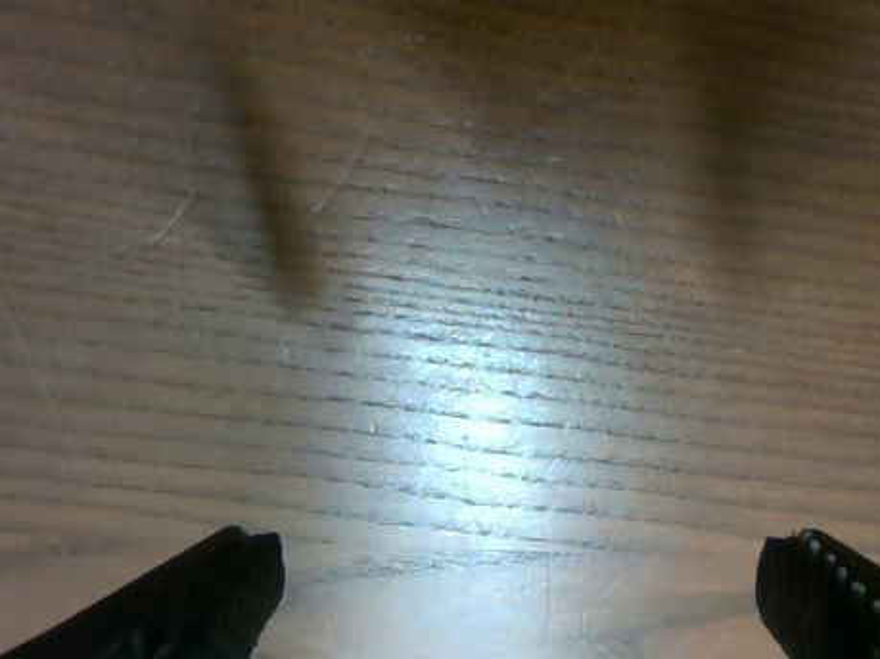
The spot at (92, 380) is 0.0 cm above the work surface.
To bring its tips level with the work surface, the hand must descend 4.6 cm.
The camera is 11.3 cm above the work surface.
